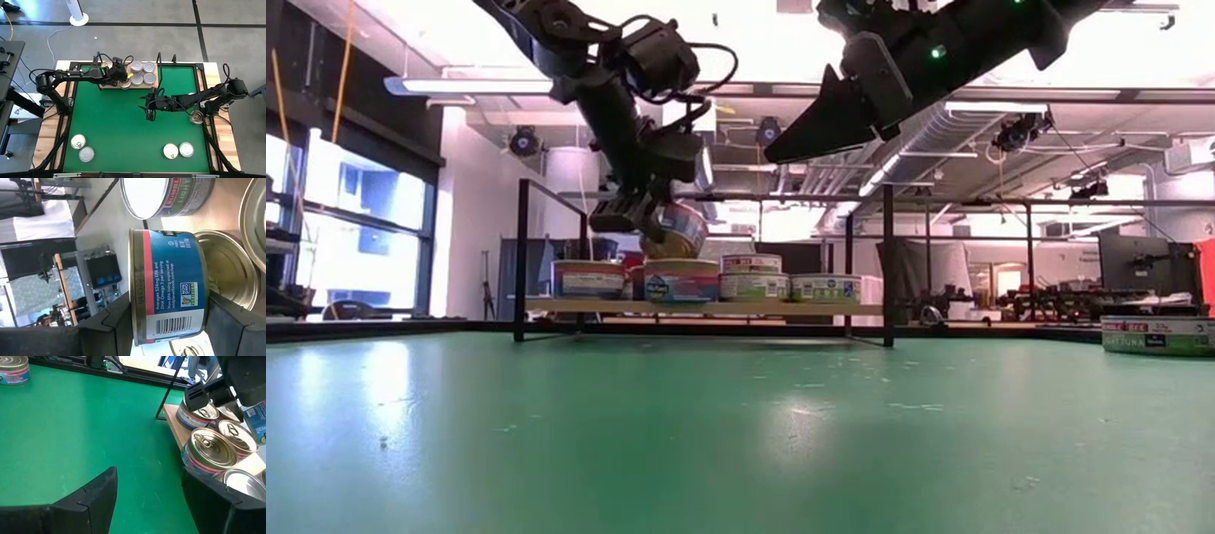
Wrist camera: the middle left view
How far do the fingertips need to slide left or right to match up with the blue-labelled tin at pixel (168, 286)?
Best guess: 0.3 cm left.
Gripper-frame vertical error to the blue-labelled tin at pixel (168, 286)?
1.9 cm up in the tool frame.
